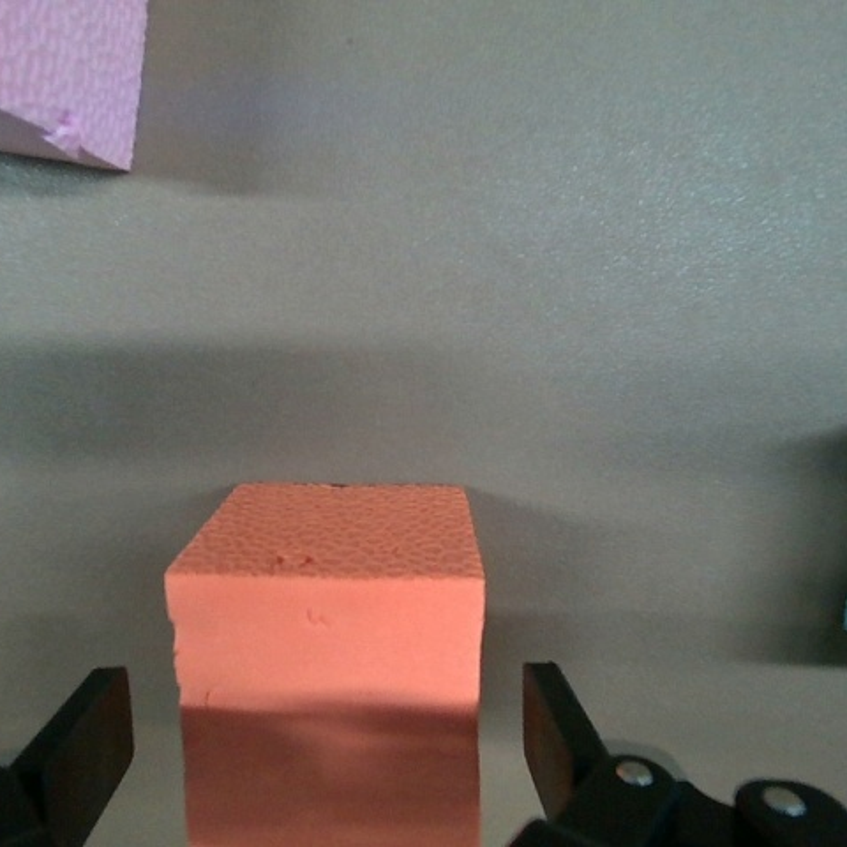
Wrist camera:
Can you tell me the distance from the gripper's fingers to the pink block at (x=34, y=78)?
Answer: ~14.0 centimetres.
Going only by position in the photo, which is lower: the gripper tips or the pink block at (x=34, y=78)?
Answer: The gripper tips.
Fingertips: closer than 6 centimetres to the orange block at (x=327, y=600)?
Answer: Yes.
